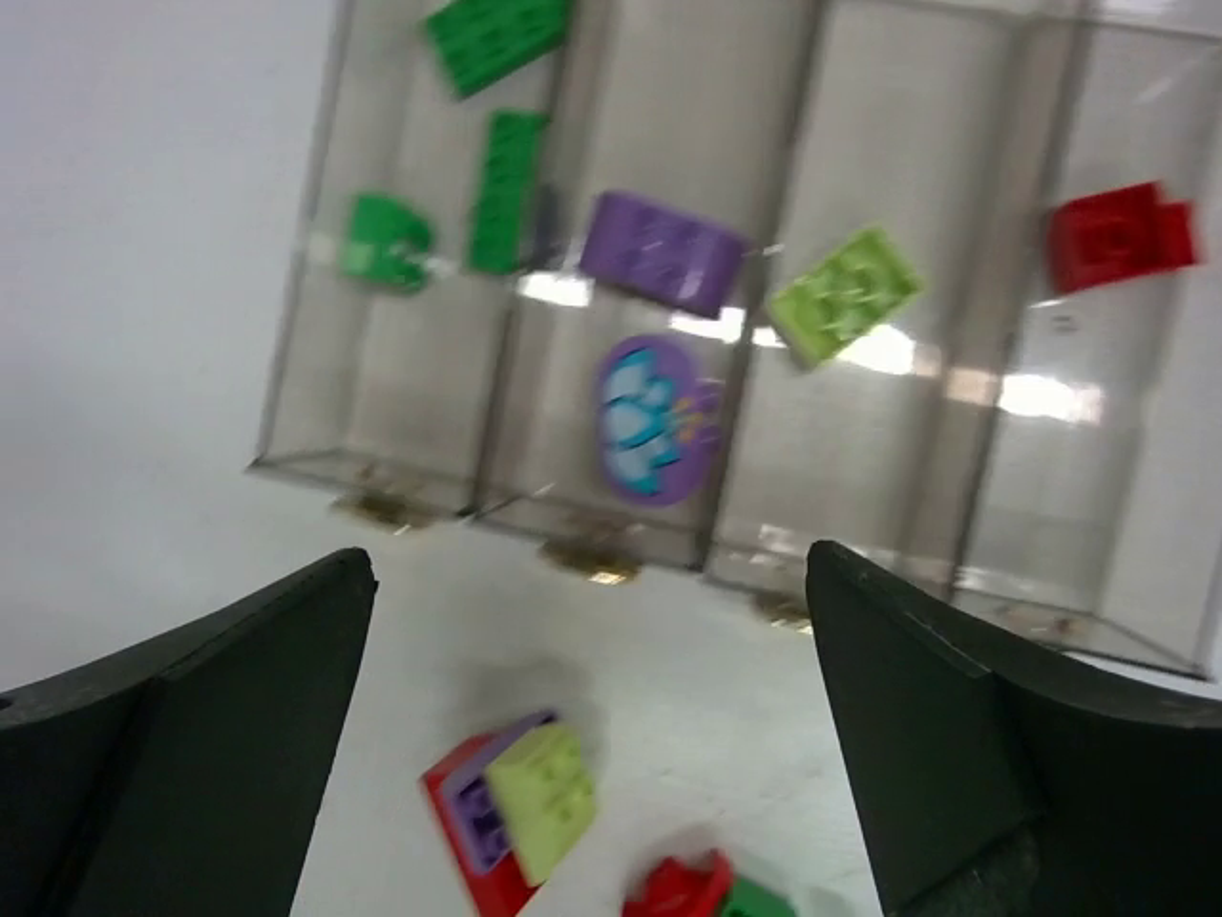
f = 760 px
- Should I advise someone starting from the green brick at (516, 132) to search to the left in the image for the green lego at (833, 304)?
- No
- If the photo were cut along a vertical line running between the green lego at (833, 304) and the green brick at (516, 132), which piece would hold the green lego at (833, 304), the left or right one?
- Right
